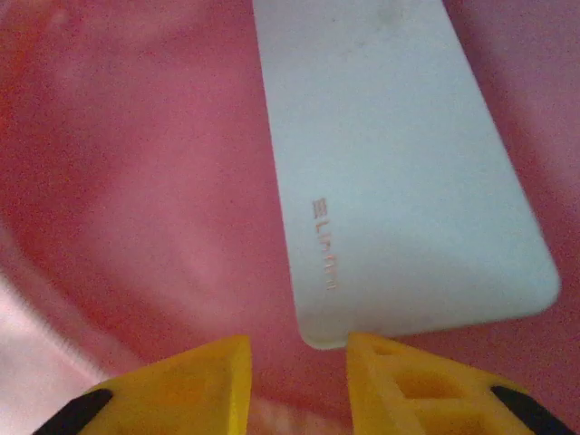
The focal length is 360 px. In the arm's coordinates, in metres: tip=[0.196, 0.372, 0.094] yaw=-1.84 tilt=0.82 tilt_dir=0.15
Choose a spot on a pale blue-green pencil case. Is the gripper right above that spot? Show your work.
Pale blue-green pencil case: at (399, 173)
Where the gripper would land: (307, 351)
Gap right in the image ~ 0.029 m
Gap up in the image ~ 0.048 m
Image right, in the arm's axes = (cos(yaw), sin(yaw)) = (cos(-1.84), sin(-1.84)) = (-0.266, -0.964)
Image up, in the arm's axes = (-sin(yaw), cos(yaw)) = (0.964, -0.266)
Move = gap right * image right + gap up * image up = 0.029 * (-0.266, -0.964) + 0.048 * (0.964, -0.266) = (0.039, -0.041) m
New position = tip + move = (0.196, 0.372) + (0.039, -0.041) = (0.235, 0.331) m
Distance to move = sqrt(0.039**2 + (-0.041)**2) = 0.057 m
Lined up (within 0.02 m)? 0.057 >= 0.02, so no
